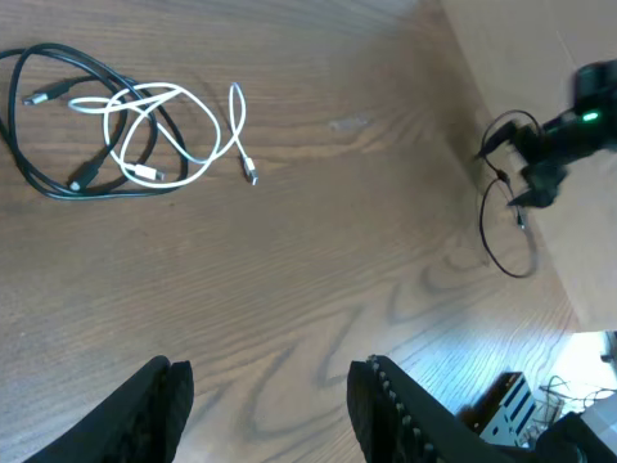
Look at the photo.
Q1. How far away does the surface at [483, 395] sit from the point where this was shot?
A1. The surface at [483, 395] sits about 61.2 centimeters away.

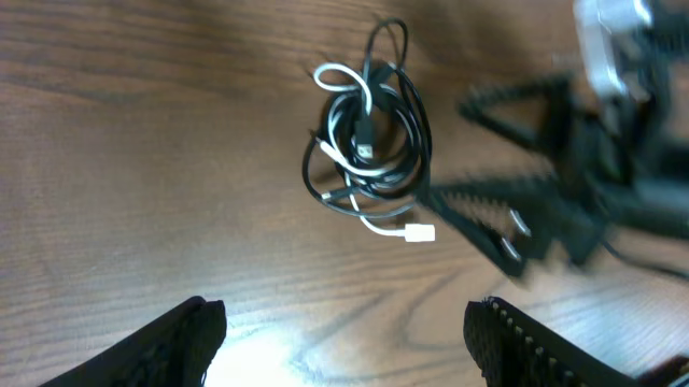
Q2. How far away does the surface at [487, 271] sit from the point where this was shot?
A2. The surface at [487, 271] sits about 36.5 centimeters away.

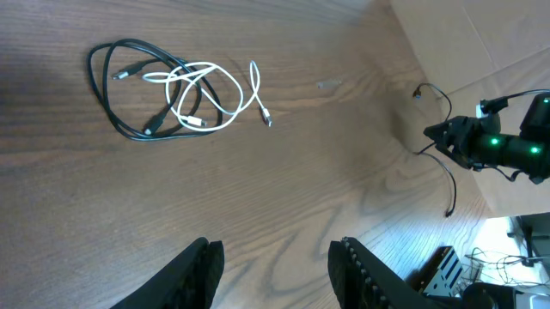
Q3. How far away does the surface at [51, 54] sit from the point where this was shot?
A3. The surface at [51, 54] sits about 29.8 centimeters away.

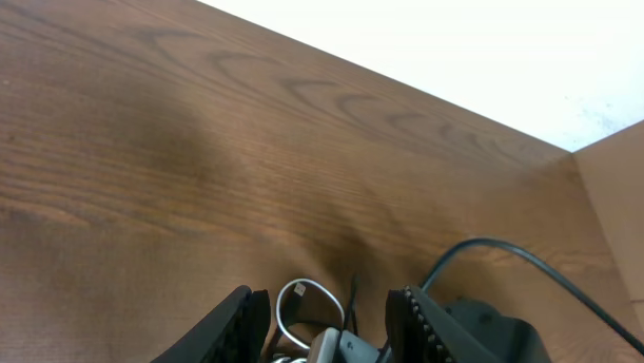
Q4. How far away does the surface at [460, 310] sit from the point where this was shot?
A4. The surface at [460, 310] sits about 22.0 centimeters away.

